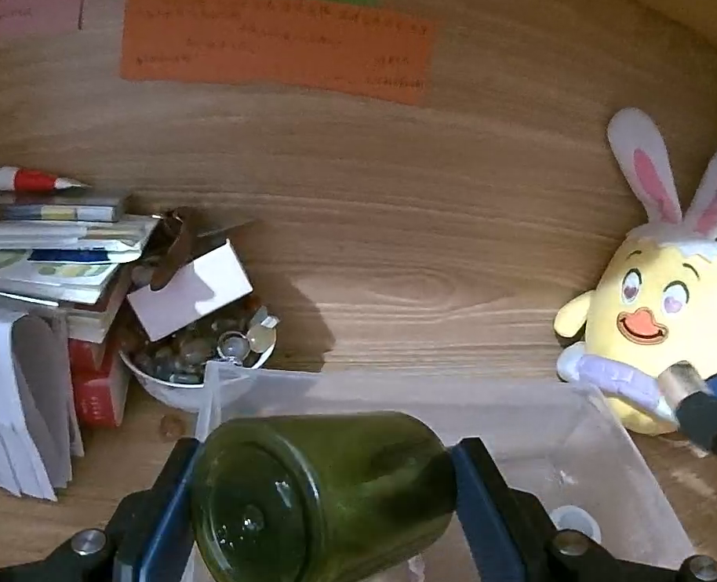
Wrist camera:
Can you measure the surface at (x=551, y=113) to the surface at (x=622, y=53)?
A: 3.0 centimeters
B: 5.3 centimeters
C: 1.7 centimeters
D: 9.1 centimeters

D: 9.1 centimeters

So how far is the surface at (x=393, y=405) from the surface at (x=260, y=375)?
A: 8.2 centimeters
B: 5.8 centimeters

A: 8.2 centimeters

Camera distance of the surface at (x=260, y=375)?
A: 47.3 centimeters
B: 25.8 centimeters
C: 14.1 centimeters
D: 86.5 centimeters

B: 25.8 centimeters

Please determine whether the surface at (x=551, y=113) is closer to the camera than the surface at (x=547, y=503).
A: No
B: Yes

A: No

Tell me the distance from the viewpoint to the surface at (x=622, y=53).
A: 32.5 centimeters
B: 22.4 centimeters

A: 32.5 centimeters

